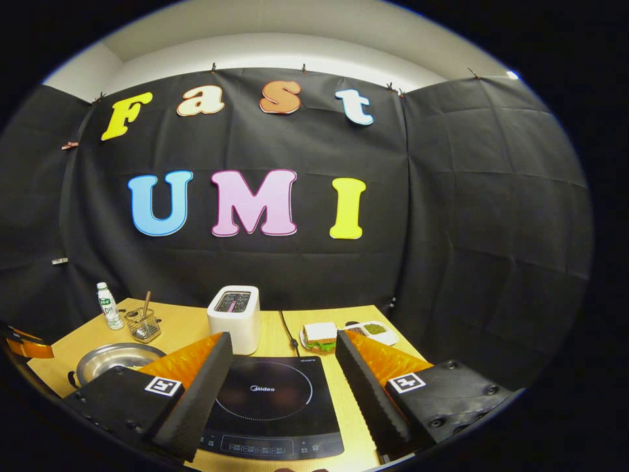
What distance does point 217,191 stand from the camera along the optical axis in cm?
79.1

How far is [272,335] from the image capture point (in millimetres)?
590

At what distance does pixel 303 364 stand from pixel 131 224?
94.6 centimetres

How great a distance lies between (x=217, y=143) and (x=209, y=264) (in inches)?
23.98

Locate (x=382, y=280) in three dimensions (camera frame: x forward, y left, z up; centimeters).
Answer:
(101.1, -35.1, -25.3)

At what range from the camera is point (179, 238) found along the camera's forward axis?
2.521 feet

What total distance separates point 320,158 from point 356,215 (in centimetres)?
33.0

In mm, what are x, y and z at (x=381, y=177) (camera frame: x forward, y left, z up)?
(966, -339, 325)

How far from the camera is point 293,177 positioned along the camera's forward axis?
33.95 inches

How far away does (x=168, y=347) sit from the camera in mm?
425

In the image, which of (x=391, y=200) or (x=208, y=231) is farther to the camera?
(x=391, y=200)

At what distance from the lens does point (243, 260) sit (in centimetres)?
85.1

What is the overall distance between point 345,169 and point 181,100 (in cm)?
93.3

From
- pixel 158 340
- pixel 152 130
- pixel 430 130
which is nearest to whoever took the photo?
pixel 158 340

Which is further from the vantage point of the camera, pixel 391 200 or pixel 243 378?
pixel 391 200

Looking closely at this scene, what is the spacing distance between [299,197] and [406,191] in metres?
0.573

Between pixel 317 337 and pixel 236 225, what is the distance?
58.3cm

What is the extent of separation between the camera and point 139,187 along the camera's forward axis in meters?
0.683

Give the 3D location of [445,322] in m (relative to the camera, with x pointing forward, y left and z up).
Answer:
(0.762, -0.633, -0.442)

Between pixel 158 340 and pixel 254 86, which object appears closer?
pixel 158 340

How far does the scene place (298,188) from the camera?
2.865 ft

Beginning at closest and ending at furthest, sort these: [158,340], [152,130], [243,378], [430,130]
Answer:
[243,378] < [158,340] < [152,130] < [430,130]

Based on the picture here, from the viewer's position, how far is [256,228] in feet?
2.778
